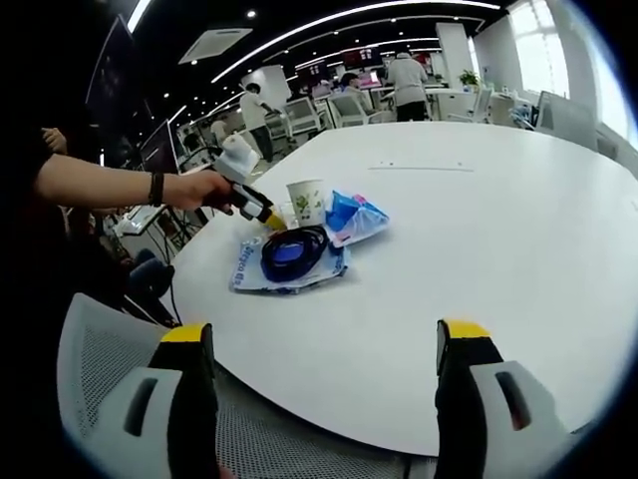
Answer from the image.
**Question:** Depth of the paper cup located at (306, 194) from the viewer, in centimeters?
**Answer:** The paper cup located at (306, 194) appears at a camera distance of 35.4 cm.

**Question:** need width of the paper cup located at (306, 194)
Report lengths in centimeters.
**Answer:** Measured across, the paper cup located at (306, 194) comes to 5.4 cm.

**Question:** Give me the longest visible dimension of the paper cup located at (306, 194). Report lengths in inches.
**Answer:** The length of the paper cup located at (306, 194) is about 3.1 in.

